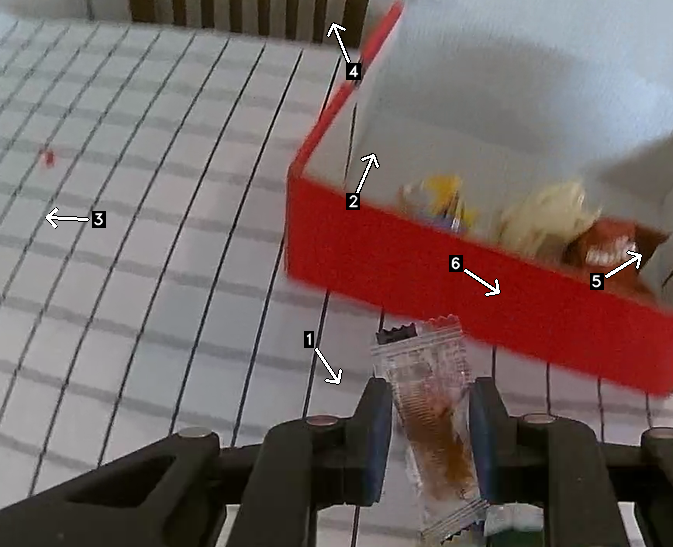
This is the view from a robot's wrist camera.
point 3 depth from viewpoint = 40.1 centimetres.
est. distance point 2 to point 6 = 19.2 centimetres.
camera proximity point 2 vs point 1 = Point 1.
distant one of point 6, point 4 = Point 4.
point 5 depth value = 38.4 centimetres.
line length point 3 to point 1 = 25.1 centimetres.
